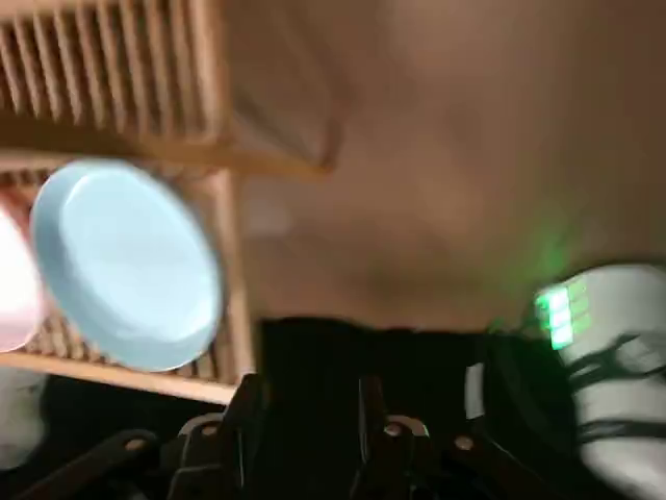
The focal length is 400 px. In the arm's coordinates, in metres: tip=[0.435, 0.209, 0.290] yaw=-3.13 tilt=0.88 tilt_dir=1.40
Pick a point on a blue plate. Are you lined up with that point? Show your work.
Blue plate: pixel (130, 270)
Going straight down, the gripper lands at: (401, 13)
Error right in the image ≈ -0.201 m
Error up in the image ≈ -0.145 m
Image right, in the arm's axes = (cos(yaw), sin(yaw)) = (cos(-3.13), sin(-3.13)) = (-1.000, -0.012)
Image up, in the arm's axes = (-sin(yaw), cos(yaw)) = (0.012, -1.000)
Move = error right · image right + error up · image up = -0.201 · (-1.000, -0.012) + (-0.145) · (0.012, -1.000) = (0.199, 0.147) m
Goal = tip + move = (0.435, 0.209) + (0.199, 0.147) = (0.634, 0.356) m
Length of the move = √(0.199² + 0.147²) = 0.247 m
Lined up (within 0.02 m)? 0.247 ≥ 0.02, so no
